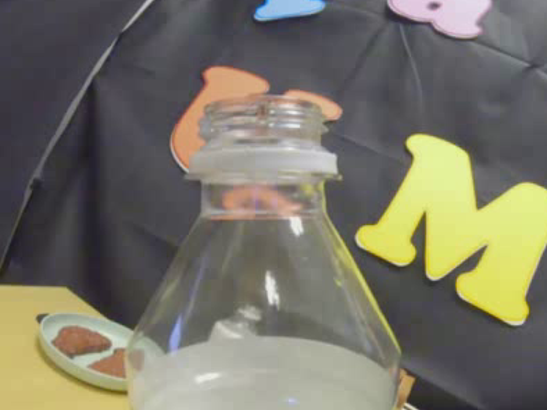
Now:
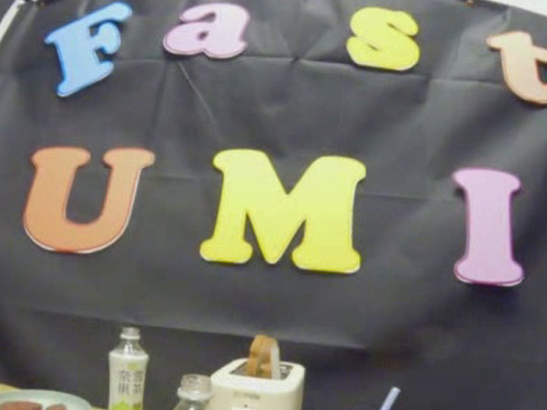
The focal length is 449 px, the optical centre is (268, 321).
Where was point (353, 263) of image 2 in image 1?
[519, 315]
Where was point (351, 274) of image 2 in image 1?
[512, 327]
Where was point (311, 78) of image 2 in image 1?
[544, 92]
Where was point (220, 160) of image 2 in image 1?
[414, 143]
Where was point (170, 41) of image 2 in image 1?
[396, 0]
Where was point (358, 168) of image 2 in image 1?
out of view
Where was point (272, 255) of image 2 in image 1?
[436, 270]
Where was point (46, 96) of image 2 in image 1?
[240, 15]
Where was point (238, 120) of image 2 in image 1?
[448, 107]
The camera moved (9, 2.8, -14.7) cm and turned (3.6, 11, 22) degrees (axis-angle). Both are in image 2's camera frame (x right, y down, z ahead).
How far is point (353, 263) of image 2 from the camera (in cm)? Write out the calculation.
Match in image 1: (519, 315)
Lens distortion: too large to triangulate
Estimated depth ≈ 88.0 cm
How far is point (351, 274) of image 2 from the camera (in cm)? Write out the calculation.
Match in image 1: (512, 327)
Lens distortion: too large to triangulate
Estimated depth ≈ 87.8 cm
